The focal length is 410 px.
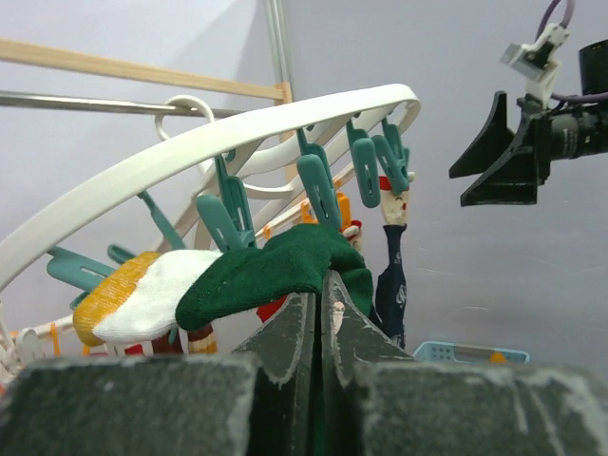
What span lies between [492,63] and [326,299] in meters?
0.737

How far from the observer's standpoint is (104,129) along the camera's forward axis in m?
0.594

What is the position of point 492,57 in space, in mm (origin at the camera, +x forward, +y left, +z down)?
(697, -329, -298)

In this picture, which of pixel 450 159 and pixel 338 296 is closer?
pixel 338 296

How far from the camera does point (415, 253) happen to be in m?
0.848

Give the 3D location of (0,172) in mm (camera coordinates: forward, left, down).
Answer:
(489, 350, -64)

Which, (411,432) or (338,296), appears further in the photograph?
(338,296)

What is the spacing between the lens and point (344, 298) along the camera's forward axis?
0.371 feet

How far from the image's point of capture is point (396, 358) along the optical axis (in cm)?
7.4

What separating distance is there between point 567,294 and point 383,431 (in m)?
0.823

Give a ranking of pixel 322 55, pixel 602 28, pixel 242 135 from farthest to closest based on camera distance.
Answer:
pixel 322 55
pixel 602 28
pixel 242 135

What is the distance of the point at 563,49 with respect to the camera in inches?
24.78

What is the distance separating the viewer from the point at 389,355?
76 mm

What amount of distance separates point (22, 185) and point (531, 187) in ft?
1.946

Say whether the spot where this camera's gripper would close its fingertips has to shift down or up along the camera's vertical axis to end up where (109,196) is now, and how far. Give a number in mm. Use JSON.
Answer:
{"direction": "up", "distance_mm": 33}

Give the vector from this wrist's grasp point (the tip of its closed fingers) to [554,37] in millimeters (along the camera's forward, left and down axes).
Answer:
(257, -251, -215)

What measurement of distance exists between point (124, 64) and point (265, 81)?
51.5 cm

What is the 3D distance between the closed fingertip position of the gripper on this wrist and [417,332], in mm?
794

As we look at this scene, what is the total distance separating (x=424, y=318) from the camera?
86.3cm

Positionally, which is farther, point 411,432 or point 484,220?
point 484,220

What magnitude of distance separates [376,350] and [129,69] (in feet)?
1.324

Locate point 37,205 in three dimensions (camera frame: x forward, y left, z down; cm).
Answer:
(51.9, 32.7, -2.7)

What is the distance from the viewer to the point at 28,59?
344 mm

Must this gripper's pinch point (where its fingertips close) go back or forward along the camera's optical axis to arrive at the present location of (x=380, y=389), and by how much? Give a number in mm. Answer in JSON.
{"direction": "back", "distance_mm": 117}

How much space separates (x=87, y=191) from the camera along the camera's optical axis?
185 mm

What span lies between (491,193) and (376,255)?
46.6cm

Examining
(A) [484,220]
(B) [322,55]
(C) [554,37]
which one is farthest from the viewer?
(B) [322,55]
